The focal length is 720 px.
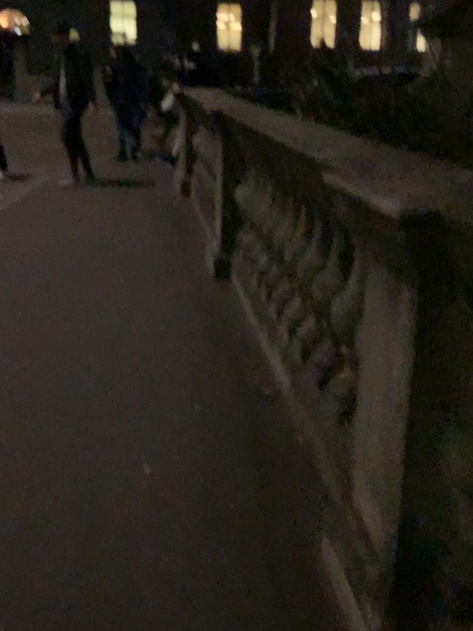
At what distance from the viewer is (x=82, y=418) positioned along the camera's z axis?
2.85m

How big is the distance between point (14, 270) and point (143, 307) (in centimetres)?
122

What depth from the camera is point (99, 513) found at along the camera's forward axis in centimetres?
225

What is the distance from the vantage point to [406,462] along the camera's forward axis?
1.52 metres

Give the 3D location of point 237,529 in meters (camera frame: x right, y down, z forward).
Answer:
(0.00, 0.64, 2.18)

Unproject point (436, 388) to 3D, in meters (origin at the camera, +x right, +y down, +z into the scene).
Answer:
(0.41, 0.15, 1.47)

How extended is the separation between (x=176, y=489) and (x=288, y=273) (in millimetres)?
1176

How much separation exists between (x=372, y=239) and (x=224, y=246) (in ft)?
10.2

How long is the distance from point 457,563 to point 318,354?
1.18 metres

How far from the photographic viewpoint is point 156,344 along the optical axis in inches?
142

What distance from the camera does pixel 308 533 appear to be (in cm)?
217

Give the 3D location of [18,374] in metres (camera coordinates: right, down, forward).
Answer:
(-0.97, 0.26, 3.24)

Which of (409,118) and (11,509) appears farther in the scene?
(409,118)

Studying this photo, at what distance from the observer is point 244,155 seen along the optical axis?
13.3ft

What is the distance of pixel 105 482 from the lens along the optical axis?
7.92 feet

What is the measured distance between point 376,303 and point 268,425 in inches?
42.7

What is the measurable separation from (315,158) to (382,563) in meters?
1.19

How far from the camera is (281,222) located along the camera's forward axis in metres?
3.38

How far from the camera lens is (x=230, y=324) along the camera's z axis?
387 centimetres
